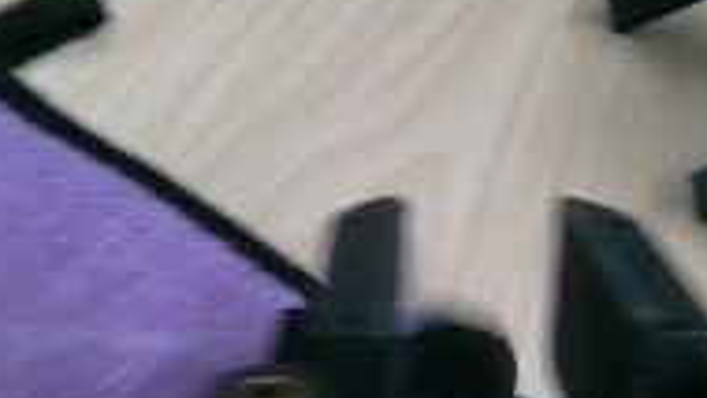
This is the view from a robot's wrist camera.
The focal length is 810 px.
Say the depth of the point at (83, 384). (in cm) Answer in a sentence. The point at (83, 384) has a depth from the camera of 15.0 cm.
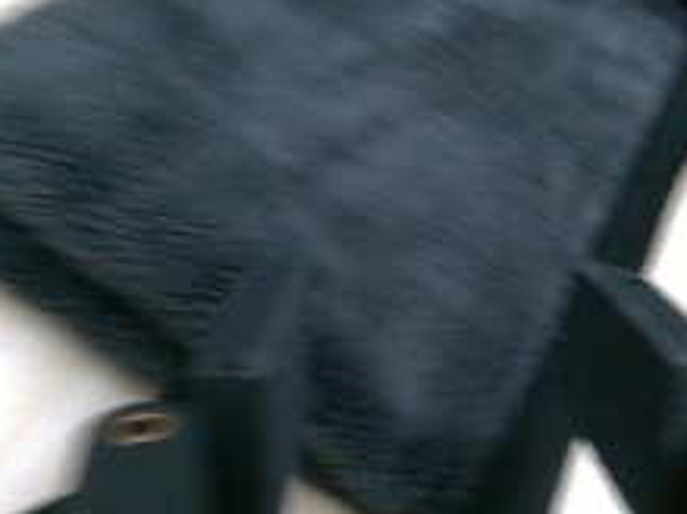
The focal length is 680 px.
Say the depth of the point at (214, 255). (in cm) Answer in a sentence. The point at (214, 255) has a depth from the camera of 12.3 cm.
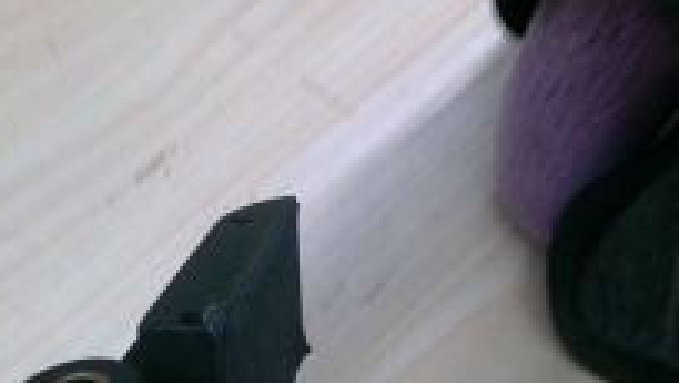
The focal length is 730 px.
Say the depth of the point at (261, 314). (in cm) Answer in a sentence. The point at (261, 314) has a depth from the camera of 8.6 cm.
